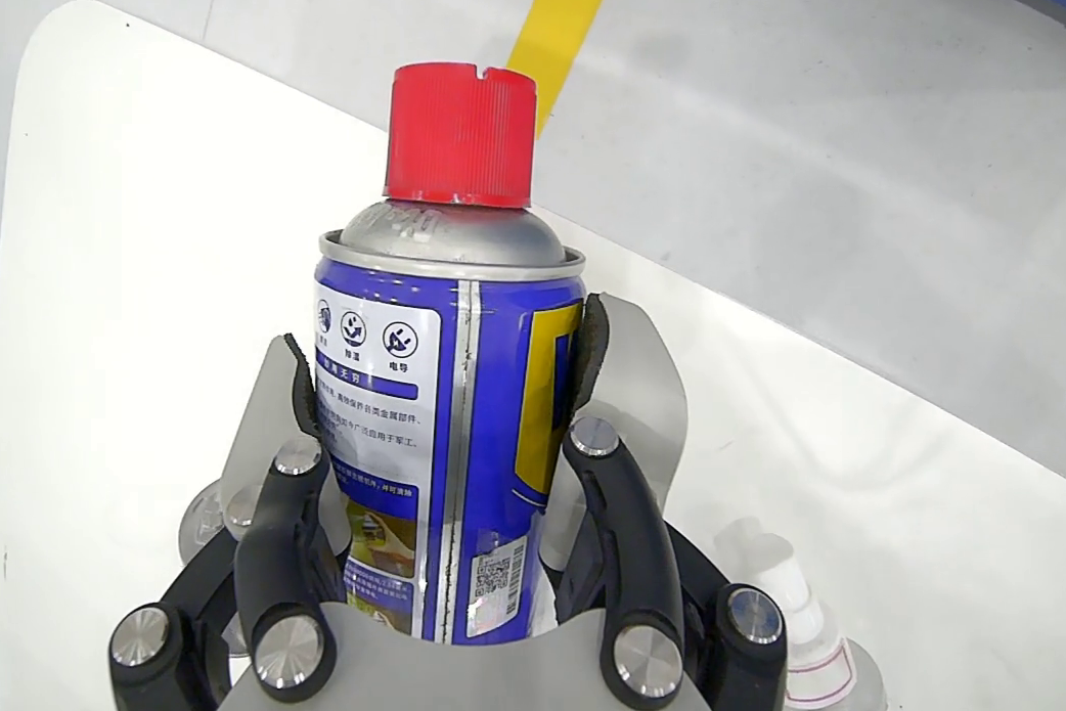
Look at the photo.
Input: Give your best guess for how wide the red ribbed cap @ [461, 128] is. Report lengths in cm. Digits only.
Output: 3.0
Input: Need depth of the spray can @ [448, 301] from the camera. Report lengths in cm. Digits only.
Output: 9.1
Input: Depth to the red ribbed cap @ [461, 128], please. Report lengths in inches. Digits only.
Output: 3.8
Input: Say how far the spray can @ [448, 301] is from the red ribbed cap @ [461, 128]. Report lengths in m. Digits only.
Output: 0.036
